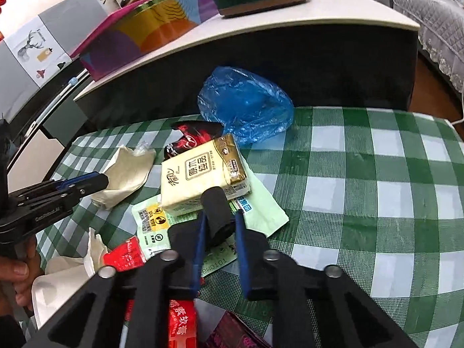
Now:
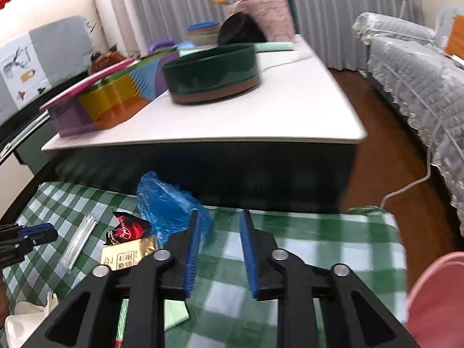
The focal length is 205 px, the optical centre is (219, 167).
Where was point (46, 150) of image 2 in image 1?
[80, 99]
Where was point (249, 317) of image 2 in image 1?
[356, 211]
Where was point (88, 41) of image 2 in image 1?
[102, 12]
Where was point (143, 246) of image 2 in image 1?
[219, 146]
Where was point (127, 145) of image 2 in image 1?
[187, 49]
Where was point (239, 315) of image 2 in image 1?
[345, 210]
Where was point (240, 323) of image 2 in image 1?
[348, 219]
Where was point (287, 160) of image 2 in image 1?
[361, 44]
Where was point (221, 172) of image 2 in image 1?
[297, 60]
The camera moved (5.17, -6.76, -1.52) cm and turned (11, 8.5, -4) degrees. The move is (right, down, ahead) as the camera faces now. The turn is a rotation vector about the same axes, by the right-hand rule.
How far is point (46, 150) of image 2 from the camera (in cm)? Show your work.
In image 1: (80, 99)
Lens distortion: too large to triangulate
Depth by eye ≈ 34.0 cm
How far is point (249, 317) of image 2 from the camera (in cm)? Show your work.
In image 1: (356, 211)
Lens distortion: too large to triangulate
Depth by eye ≈ 14.1 cm
